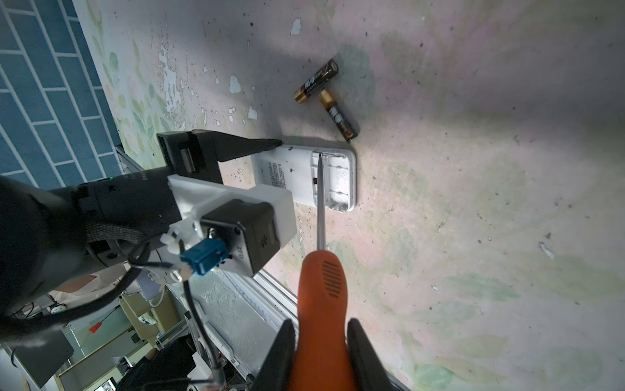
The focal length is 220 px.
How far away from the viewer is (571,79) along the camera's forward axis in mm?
106

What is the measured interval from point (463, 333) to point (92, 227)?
0.938 feet

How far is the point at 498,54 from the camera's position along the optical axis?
117mm

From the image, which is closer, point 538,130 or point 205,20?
point 538,130

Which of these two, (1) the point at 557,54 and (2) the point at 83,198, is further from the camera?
(2) the point at 83,198

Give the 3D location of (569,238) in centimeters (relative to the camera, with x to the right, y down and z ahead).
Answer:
(14.6, 1.7, 12.7)

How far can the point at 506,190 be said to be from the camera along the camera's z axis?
136mm

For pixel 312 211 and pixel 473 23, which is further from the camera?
pixel 312 211

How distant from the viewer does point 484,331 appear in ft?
0.586

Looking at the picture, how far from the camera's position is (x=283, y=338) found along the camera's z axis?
0.262ft

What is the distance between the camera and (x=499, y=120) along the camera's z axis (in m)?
0.127

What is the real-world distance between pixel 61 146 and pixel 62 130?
36mm

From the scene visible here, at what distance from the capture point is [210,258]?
10.4cm

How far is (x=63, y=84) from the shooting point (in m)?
0.495

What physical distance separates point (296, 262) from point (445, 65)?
0.249 meters

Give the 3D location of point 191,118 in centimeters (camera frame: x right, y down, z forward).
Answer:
(-18.5, -11.9, 32.2)

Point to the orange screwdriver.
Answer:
(321, 297)

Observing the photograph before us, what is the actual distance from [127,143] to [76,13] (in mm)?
232
